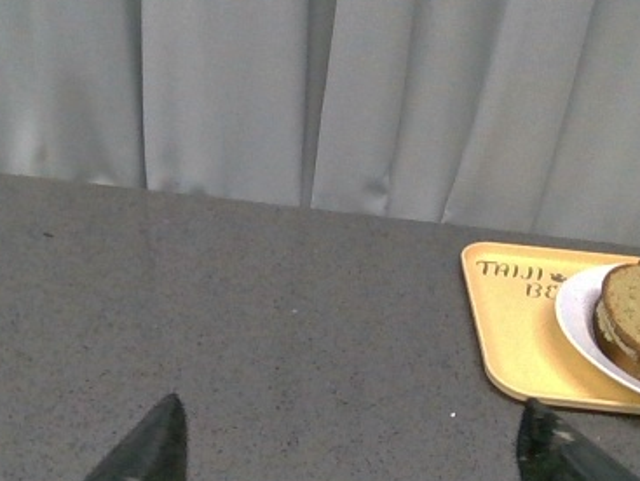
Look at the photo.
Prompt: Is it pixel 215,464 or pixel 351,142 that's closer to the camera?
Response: Pixel 215,464 is closer.

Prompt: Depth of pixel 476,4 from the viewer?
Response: The camera is 65.3 cm from pixel 476,4.

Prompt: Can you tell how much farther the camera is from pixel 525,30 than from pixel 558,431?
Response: 55.4 cm farther.

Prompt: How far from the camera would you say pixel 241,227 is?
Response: Depth: 72.4 cm.

